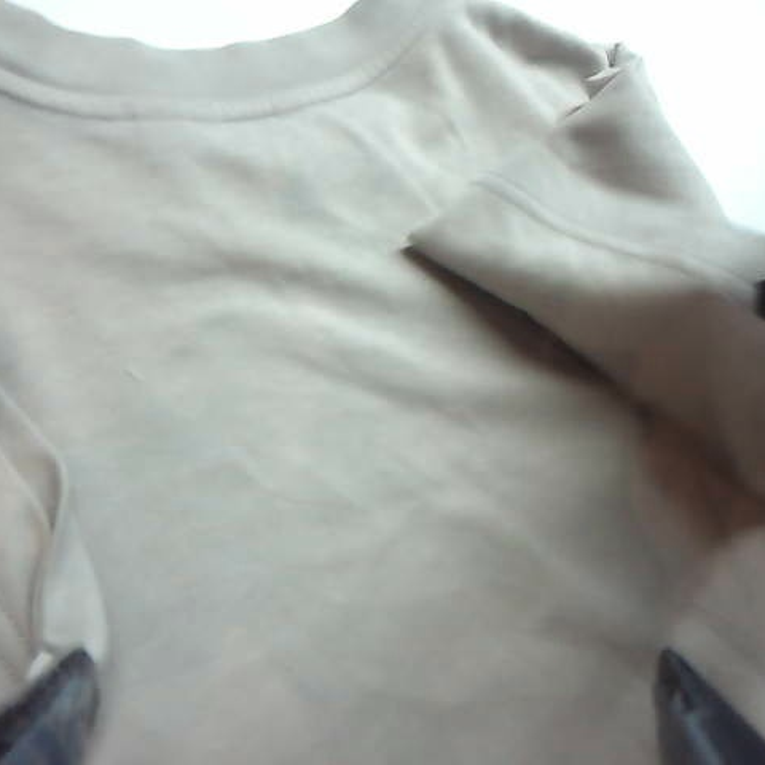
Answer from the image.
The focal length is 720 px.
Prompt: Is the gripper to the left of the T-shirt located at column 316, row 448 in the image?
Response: no

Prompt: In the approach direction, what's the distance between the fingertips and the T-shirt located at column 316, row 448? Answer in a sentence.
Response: To be level with the T-shirt located at column 316, row 448, the gripper must still advance 11.7 centimetres.

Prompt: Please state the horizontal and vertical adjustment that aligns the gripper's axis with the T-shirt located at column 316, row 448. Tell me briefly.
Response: Move 2.9 centimetres left and 4.3 centimetres down.

